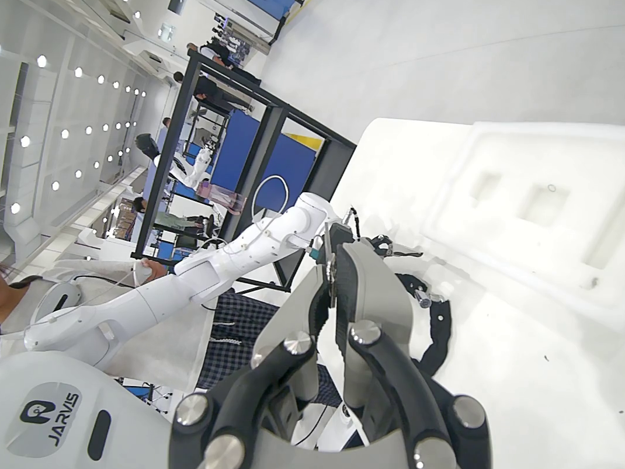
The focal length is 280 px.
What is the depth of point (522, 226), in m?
0.358
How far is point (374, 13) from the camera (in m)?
2.309
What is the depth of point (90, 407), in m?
0.344
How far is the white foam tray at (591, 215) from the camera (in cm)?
31.9
